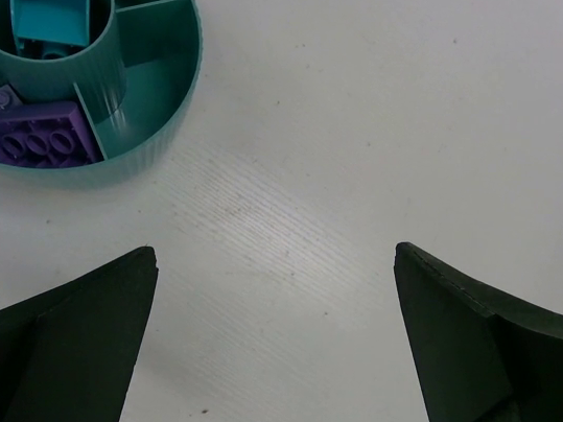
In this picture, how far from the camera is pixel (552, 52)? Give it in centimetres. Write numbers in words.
forty-four centimetres
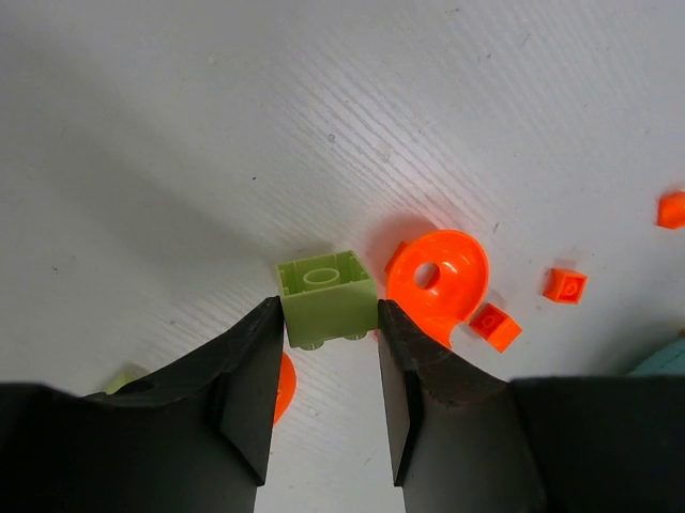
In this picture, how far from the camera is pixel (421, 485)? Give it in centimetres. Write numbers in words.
seven centimetres
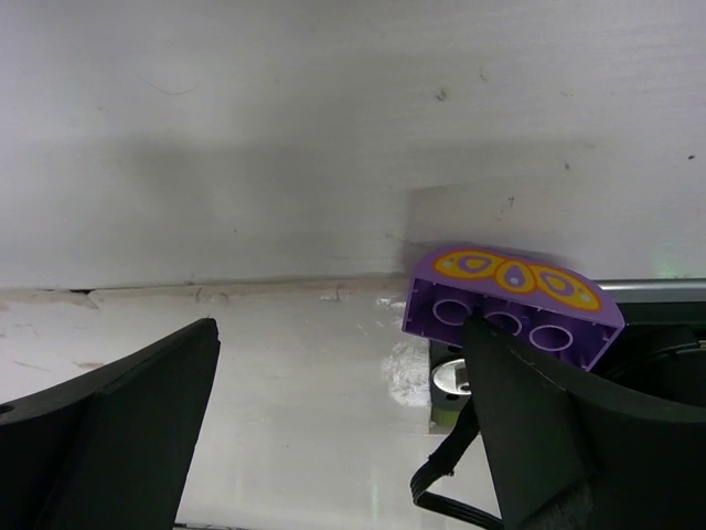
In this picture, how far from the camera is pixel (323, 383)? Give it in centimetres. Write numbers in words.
twenty-two centimetres
